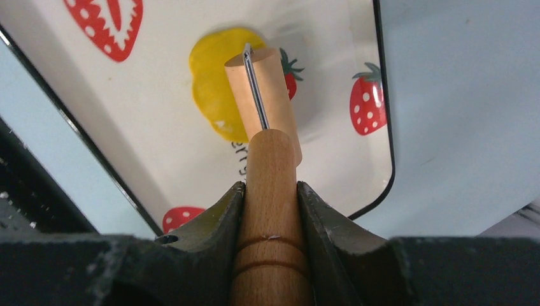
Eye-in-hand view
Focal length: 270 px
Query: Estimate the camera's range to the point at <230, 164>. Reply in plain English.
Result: Judging by eye, the point at <230, 164> is 265 millimetres from the camera.
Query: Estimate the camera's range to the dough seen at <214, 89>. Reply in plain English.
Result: Judging by eye, the dough seen at <214, 89> is 225 millimetres from the camera.
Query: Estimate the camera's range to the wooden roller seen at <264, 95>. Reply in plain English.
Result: Judging by eye, the wooden roller seen at <264, 95> is 187 millimetres from the camera.
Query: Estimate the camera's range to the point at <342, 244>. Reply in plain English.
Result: Judging by eye, the point at <342, 244> is 67 millimetres from the camera.
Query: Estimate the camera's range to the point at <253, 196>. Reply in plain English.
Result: Judging by eye, the point at <253, 196> is 117 millimetres from the camera.
